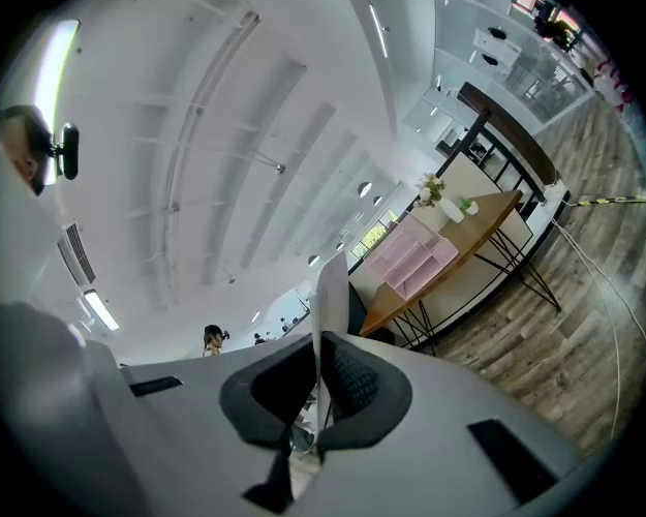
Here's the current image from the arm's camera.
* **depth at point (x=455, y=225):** 0.76 m
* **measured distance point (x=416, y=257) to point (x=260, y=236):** 4.36 m
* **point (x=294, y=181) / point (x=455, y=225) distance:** 3.76 m
